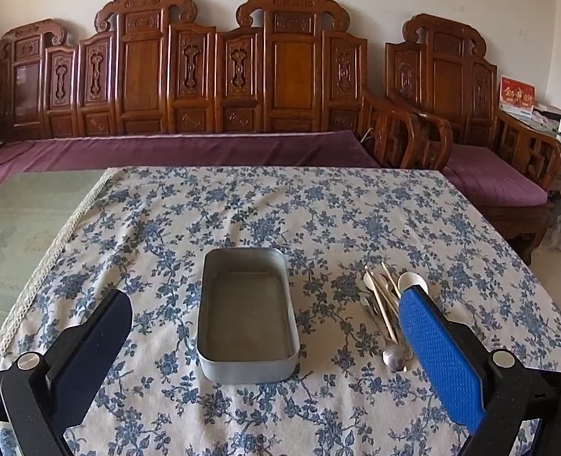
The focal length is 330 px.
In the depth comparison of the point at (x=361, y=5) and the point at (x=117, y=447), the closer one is the point at (x=117, y=447).
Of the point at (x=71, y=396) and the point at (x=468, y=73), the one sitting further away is the point at (x=468, y=73).
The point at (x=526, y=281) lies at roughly 536 mm from the camera.
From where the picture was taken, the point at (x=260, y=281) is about 530 mm away.
